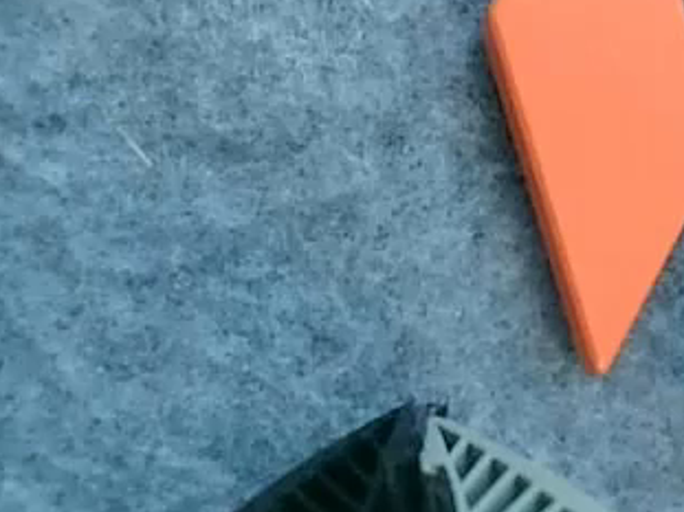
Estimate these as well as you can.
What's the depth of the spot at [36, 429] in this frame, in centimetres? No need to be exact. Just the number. 13
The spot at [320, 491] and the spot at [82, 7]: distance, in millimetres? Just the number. 70
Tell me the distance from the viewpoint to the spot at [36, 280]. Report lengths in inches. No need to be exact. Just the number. 5
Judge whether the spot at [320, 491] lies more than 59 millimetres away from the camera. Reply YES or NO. YES.
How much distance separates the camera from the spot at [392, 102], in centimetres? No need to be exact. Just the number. 13
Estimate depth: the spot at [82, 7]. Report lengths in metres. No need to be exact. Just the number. 0.13
